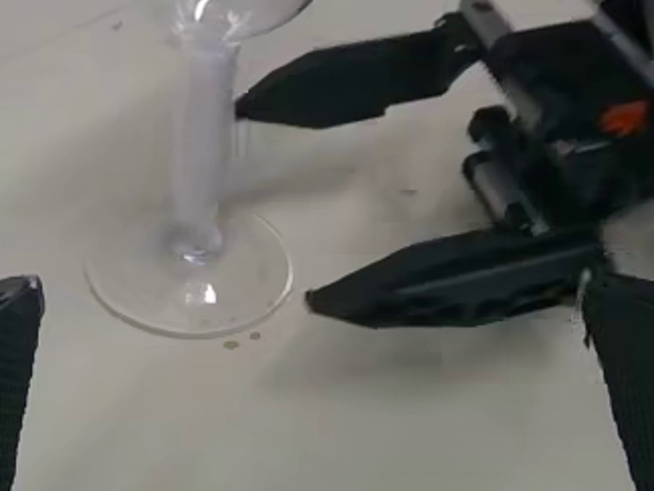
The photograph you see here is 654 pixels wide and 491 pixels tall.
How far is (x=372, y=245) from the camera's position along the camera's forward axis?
268 millimetres

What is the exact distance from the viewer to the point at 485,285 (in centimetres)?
20.9

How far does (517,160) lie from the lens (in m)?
0.24

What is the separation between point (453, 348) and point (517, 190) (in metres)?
0.05

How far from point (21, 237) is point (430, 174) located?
5.97 inches

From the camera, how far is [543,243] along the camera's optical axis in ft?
0.71

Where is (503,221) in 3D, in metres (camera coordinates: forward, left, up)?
(0.238, -0.051, 0.007)

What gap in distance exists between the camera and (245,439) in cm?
20.2

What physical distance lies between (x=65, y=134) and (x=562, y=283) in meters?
0.18

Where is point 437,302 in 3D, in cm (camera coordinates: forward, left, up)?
(20.7, -2.8, -1.4)

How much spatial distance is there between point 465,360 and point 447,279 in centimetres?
4.0

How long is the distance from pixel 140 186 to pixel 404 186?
0.316ft

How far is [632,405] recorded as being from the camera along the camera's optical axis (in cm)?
9.6

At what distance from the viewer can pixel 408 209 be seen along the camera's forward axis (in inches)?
11.32

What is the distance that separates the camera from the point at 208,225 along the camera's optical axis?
0.24m

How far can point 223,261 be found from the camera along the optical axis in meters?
0.25

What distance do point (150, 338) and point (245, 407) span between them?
0.03m

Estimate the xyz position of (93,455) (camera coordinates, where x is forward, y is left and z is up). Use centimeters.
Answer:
(18.9, 5.6, -5.1)
